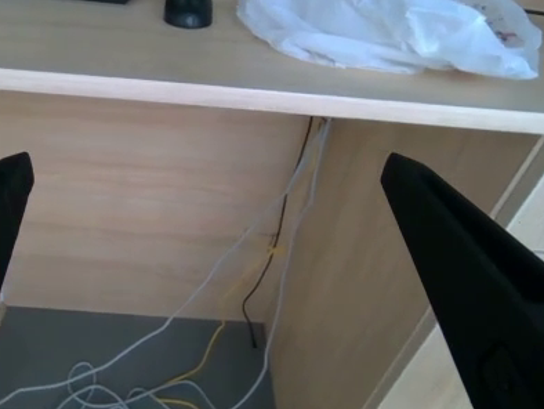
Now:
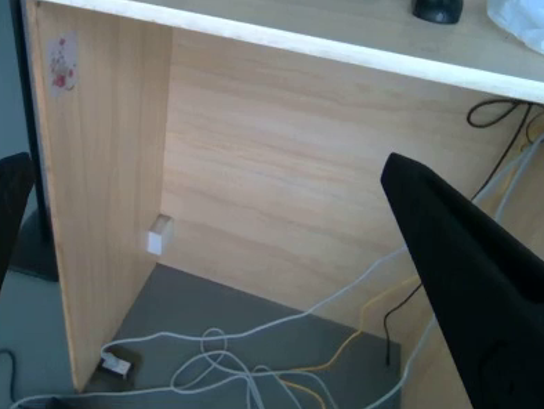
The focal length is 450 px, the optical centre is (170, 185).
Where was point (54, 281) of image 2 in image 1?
out of view
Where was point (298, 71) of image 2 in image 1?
hidden
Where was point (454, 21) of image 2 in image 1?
[207, 23]
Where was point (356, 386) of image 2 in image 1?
[229, 378]
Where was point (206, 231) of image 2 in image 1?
[49, 262]
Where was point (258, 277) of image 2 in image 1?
[116, 294]
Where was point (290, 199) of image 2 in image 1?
[126, 212]
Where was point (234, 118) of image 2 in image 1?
[43, 140]
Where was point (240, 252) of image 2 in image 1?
[91, 274]
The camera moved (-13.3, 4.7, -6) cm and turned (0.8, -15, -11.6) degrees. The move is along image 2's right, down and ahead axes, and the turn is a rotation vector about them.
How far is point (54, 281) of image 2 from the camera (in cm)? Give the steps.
Same point in image 1: out of view, so can't triangulate
Depth ≈ 130.9 cm
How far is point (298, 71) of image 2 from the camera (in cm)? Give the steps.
Same point in image 1: hidden, so can't triangulate
Depth ≈ 89.4 cm
